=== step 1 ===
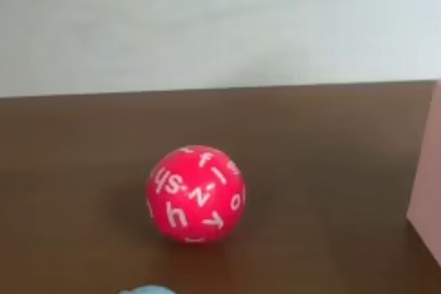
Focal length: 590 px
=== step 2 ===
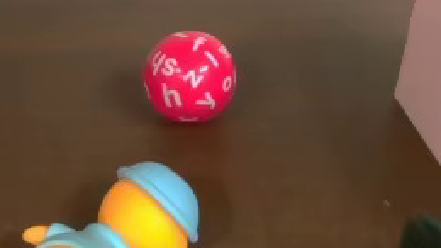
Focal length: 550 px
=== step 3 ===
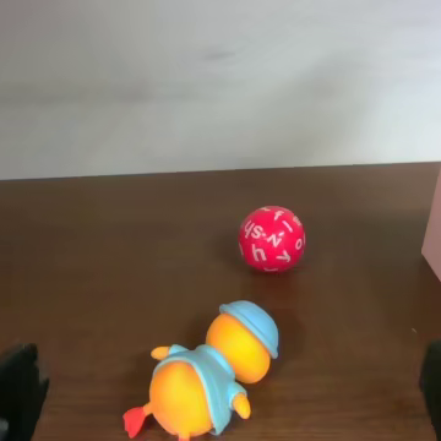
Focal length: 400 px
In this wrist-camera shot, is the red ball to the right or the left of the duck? Right.
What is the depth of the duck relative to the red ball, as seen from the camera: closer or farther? Closer.
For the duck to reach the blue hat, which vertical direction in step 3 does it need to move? Up.
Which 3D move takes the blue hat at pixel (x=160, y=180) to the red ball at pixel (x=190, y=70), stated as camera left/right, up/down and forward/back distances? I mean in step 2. 23mm to the right / 54mm up / 83mm forward.
